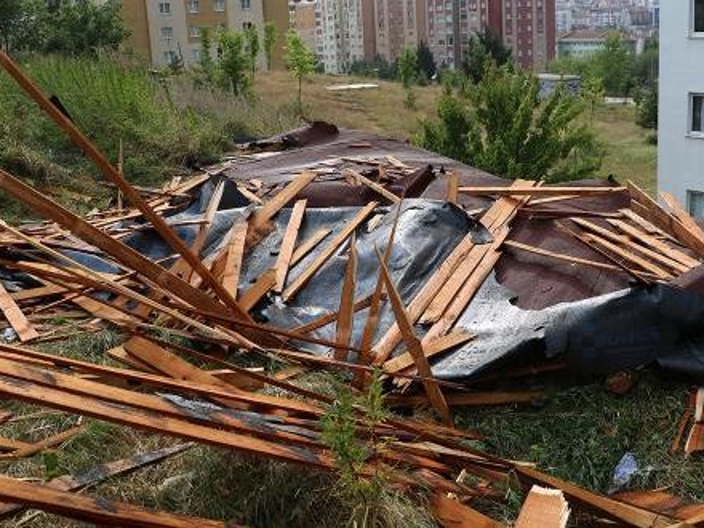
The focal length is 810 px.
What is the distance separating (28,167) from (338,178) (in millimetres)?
4081

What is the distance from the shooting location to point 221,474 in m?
3.30

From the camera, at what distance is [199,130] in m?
11.9

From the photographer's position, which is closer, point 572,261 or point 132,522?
point 132,522

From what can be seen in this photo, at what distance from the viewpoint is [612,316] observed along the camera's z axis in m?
4.10

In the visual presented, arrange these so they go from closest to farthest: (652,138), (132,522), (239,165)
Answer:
(132,522)
(239,165)
(652,138)

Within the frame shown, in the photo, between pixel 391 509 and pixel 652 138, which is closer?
pixel 391 509

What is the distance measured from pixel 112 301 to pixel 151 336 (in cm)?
88

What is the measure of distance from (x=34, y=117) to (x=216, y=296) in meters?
7.52

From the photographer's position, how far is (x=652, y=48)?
69155 millimetres

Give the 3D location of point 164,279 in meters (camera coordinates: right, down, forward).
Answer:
(-0.97, 0.08, 4.23)

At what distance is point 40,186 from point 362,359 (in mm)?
6408

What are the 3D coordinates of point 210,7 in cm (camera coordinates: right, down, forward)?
(-861, -1567, 4987)

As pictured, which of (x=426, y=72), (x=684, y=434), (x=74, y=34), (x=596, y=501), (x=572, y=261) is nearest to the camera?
(x=596, y=501)

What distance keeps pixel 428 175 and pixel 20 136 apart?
6.02 metres

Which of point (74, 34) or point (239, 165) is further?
point (74, 34)

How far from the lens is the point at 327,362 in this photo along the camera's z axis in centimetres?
415

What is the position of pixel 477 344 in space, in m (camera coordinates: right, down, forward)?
(0.70, 0.45, 4.45)

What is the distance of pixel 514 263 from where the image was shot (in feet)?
17.5

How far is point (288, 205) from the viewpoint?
7.02m

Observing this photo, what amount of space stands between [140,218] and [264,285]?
7.81ft

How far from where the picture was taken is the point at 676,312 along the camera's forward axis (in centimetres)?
414

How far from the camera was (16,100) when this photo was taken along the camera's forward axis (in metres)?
11.5
